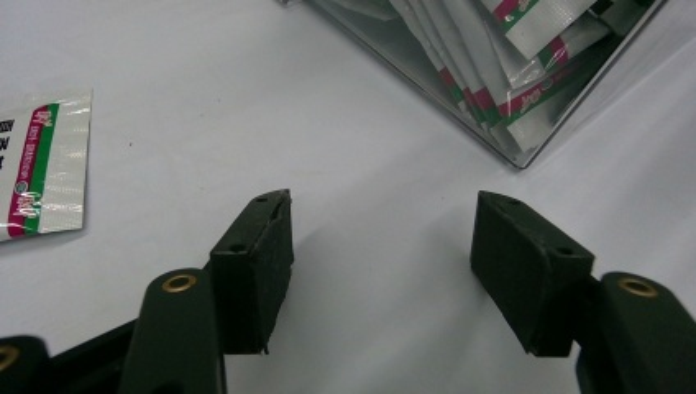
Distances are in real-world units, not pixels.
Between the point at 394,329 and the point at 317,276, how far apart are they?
0.036m

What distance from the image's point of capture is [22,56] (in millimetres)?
182

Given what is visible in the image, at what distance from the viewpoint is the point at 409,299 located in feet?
0.463

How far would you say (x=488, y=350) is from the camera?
11.7 cm

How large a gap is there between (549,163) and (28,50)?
0.275m

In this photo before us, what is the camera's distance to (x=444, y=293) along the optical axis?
138mm

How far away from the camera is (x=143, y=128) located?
0.169m

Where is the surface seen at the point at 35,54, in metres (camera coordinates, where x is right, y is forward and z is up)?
(-0.162, 0.184, 0.074)

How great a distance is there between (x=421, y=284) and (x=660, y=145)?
0.482ft

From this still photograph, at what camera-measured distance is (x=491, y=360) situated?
115 mm

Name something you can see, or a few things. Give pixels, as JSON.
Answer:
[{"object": "loose sachet", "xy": [40, 164]}]

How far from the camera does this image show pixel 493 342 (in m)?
0.119

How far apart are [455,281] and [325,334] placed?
0.175ft

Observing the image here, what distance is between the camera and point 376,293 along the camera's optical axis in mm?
141

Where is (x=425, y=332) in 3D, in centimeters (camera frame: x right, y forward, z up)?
(2.9, 13.5, -5.1)
